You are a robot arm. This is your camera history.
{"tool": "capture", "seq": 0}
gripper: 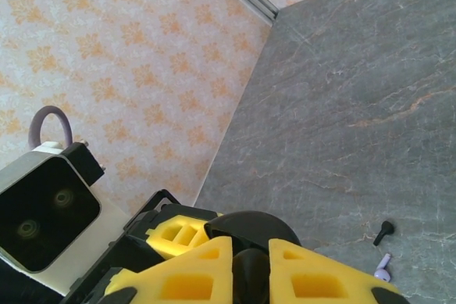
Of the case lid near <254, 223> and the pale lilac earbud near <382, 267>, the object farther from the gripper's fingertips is the pale lilac earbud.
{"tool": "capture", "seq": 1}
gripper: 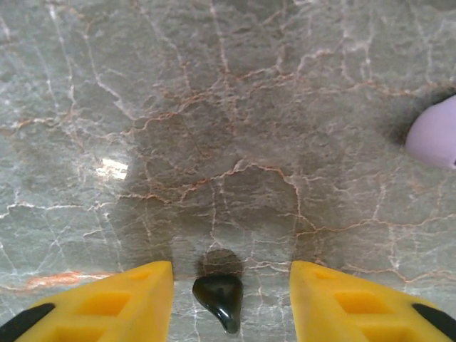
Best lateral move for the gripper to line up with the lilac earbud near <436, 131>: right.
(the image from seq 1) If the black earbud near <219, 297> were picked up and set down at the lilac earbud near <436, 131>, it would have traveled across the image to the right.
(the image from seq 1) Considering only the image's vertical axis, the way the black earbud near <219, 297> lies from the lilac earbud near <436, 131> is down.
